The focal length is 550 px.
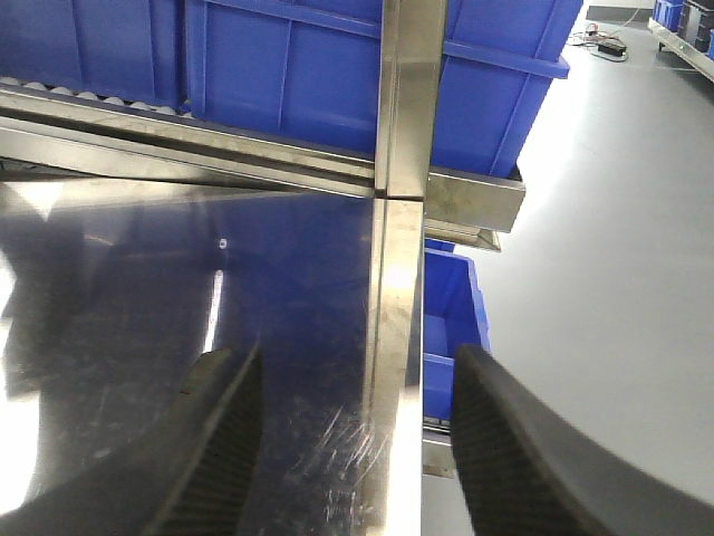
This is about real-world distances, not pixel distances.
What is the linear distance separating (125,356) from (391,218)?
0.319 meters

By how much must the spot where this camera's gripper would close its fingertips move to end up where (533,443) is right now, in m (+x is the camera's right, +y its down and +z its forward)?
(0.026, -0.002, -0.041)

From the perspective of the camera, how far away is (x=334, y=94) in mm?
707

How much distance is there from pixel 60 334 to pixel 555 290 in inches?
65.44

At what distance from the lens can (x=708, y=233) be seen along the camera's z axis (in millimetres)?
2162

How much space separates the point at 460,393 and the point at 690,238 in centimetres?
237.8

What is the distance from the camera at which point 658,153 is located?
2763 mm

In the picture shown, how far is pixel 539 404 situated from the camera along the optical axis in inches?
3.60

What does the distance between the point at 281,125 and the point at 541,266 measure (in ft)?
4.772

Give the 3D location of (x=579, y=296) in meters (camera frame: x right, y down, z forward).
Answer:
(0.737, 0.155, 1.823)

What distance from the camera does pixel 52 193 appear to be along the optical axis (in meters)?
0.652

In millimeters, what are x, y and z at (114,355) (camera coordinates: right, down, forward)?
(-195, 86, 447)

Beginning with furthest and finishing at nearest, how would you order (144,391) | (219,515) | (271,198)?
1. (271,198)
2. (144,391)
3. (219,515)

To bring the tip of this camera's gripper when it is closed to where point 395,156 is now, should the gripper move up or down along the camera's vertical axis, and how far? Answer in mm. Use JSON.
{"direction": "up", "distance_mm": 139}

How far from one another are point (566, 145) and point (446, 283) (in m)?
1.778

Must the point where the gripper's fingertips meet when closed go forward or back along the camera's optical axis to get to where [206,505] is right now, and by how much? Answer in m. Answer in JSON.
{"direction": "back", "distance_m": 0.041}

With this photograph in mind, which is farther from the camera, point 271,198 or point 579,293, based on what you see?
point 579,293

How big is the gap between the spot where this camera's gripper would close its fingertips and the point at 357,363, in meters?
0.333

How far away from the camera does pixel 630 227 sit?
85.73 inches

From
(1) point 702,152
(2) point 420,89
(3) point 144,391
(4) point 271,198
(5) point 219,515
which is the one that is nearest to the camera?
(5) point 219,515

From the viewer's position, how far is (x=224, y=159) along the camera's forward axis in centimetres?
71.0

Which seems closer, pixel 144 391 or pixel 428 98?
pixel 144 391

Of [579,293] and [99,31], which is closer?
[99,31]

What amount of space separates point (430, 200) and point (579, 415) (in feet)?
3.225

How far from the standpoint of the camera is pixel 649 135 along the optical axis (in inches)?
115.78

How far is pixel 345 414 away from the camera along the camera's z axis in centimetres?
40.6

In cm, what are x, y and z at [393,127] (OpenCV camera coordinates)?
(4.2, -13.9, 62.9)
